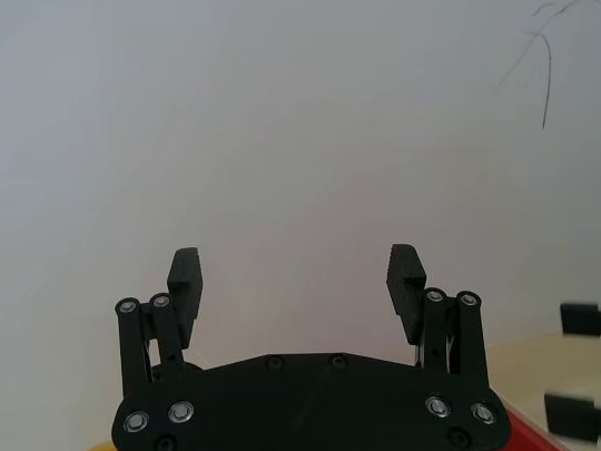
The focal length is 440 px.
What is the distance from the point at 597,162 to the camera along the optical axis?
1.772 feet

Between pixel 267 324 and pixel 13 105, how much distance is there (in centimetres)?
32.2

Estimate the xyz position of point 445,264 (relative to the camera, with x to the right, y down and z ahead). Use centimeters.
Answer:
(17.2, 4.6, 52.7)

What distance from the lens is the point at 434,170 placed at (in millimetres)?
484

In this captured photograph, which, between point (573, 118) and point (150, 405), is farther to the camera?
point (573, 118)

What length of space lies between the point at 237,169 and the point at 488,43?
295 millimetres

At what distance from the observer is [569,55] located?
0.492 meters

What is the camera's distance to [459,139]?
482 mm

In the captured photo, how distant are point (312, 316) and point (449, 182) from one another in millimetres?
215

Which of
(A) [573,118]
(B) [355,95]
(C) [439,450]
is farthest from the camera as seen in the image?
(A) [573,118]

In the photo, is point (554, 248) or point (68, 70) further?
point (554, 248)

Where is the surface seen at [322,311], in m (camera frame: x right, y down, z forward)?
(0.024, 0.097, 0.502)

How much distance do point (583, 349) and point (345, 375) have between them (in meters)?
0.567

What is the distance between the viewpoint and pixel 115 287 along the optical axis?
433mm

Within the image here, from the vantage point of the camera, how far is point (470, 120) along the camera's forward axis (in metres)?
0.480

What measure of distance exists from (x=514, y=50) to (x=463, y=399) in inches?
18.51

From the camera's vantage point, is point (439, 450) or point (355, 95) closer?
point (439, 450)

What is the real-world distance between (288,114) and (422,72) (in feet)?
0.481

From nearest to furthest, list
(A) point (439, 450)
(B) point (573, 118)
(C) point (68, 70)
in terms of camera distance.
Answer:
1. (A) point (439, 450)
2. (C) point (68, 70)
3. (B) point (573, 118)

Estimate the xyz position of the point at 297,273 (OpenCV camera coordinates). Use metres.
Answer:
(-0.003, 0.052, 0.482)

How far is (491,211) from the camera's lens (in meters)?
0.519

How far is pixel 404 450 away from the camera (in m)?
0.097

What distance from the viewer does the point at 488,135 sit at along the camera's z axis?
1.610ft
